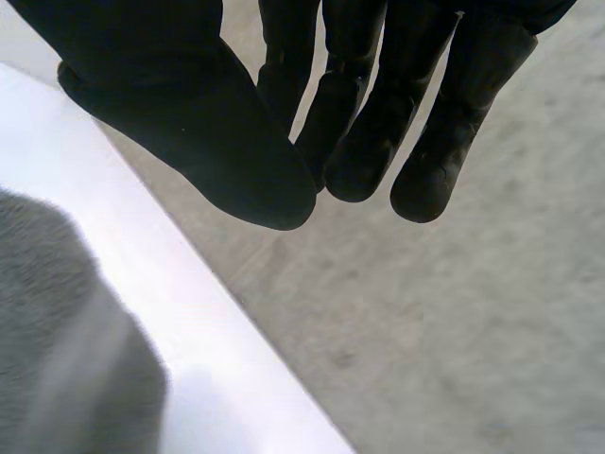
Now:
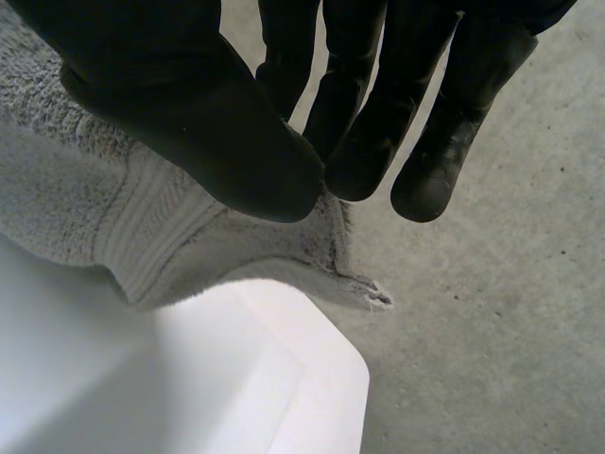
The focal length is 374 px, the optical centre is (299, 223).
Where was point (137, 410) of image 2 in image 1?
out of view
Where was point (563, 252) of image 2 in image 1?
out of view
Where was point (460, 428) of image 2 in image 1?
out of view
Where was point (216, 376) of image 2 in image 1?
out of view
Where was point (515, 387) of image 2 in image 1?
out of view
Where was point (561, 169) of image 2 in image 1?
out of view
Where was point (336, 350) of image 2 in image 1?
out of view
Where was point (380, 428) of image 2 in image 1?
out of view
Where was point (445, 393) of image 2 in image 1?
out of view
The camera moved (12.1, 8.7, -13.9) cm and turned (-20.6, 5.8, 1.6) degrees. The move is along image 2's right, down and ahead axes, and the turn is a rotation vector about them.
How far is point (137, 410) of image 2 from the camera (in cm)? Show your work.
In image 1: out of view, so can't triangulate
Estimated depth ≈ 33.4 cm
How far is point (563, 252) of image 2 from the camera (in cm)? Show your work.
In image 1: out of view, so can't triangulate
Estimated depth ≈ 59.2 cm
